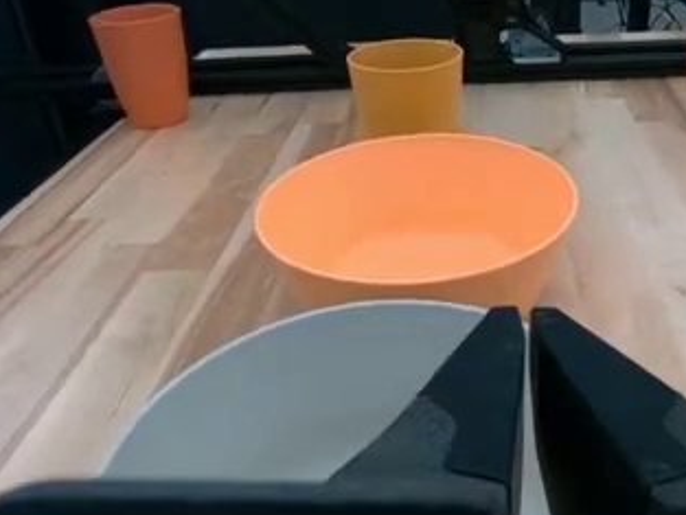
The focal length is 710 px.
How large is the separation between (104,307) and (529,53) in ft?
1.646

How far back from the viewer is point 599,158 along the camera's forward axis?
53.7cm

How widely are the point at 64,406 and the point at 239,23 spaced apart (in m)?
0.659

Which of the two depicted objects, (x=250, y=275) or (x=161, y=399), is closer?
(x=161, y=399)

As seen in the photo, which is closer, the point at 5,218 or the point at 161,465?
the point at 161,465

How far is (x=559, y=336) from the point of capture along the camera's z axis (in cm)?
9.0

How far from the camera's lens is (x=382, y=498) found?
0.115 ft

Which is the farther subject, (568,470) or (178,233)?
(178,233)

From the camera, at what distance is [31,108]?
2.714 feet

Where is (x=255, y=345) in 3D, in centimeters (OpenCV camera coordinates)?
(-3.2, 3.3, 28.4)

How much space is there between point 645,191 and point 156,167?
39.6cm

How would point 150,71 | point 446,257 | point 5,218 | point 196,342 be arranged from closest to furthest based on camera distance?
1. point 196,342
2. point 446,257
3. point 5,218
4. point 150,71

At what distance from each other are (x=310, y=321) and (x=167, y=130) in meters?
0.457

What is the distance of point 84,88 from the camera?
0.793 metres

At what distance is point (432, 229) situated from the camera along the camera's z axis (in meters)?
0.449

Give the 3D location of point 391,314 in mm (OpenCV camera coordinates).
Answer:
(20, 22, 286)

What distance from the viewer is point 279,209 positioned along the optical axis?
0.389 metres

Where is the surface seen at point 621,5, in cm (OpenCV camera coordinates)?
(121.6, -110.6, 290.5)

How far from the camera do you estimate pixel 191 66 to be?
0.821 metres

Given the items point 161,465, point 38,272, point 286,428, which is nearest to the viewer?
point 161,465

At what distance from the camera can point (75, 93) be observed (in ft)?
2.619

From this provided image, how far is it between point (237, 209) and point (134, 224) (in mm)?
71

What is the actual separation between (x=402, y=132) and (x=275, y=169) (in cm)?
15.1
